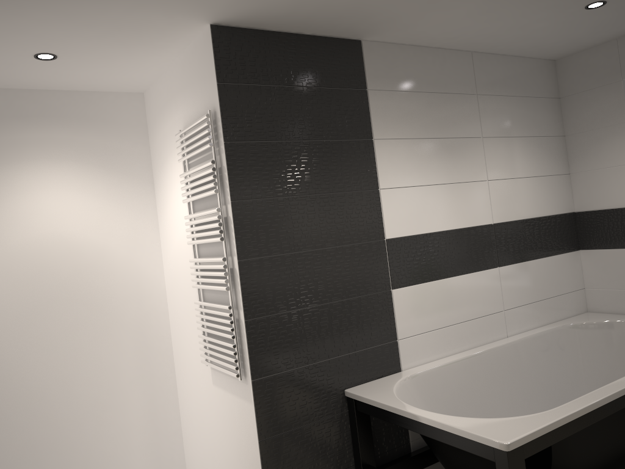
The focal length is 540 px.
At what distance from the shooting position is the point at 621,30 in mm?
3428

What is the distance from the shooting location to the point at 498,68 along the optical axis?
3621 mm

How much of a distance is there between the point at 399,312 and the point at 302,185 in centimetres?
91

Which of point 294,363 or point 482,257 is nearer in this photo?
point 294,363

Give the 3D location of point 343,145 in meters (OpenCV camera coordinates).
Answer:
(0.17, -0.38, 2.90)

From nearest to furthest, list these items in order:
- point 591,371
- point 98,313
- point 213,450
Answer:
point 213,450 → point 98,313 → point 591,371

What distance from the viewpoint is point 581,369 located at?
358 cm

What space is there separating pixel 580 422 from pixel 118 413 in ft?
8.40

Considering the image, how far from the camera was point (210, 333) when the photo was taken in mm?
2766

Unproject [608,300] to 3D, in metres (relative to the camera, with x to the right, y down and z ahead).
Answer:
(2.07, 0.58, 3.79)

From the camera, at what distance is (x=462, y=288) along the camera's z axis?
3277 mm

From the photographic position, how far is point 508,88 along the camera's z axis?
3.66 meters

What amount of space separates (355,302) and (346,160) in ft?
2.47

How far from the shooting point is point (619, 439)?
246 centimetres

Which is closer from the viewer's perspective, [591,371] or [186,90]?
[186,90]

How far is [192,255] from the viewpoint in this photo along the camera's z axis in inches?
120

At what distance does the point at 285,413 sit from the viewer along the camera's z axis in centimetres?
259

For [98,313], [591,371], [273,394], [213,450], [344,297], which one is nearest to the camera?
[273,394]

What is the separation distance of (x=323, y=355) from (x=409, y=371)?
0.55 metres

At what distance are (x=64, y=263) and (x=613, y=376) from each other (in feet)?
11.6

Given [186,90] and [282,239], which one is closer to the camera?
[282,239]

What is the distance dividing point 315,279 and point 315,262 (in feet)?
0.28

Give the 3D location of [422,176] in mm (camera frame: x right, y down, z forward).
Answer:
(643, -238, 3177)
